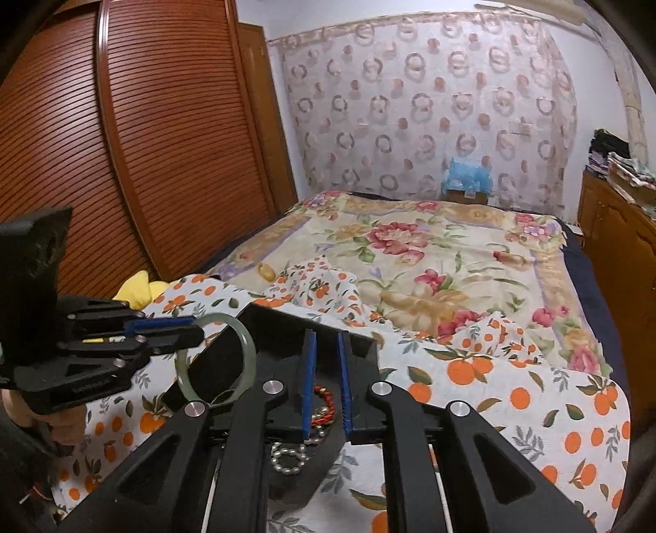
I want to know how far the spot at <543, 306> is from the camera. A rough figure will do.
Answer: 0.53 m.
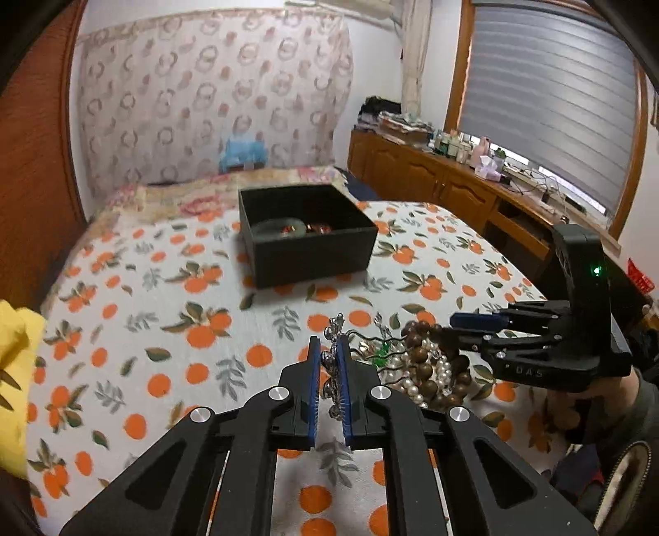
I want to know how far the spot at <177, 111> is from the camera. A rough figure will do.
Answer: 1.34 m.
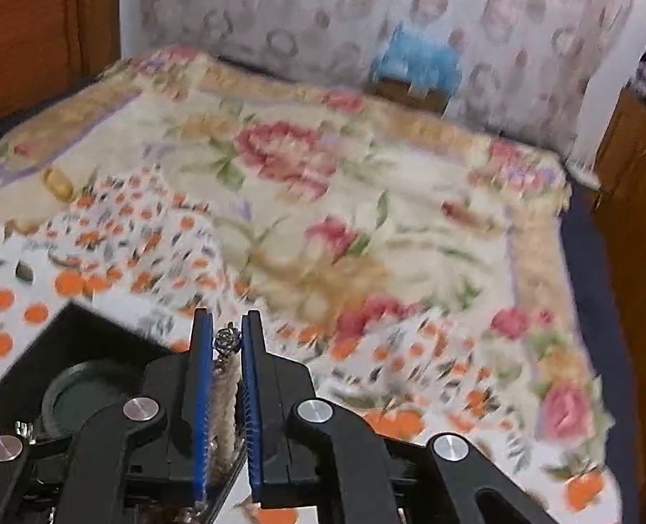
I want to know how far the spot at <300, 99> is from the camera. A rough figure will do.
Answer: 1.22 m.
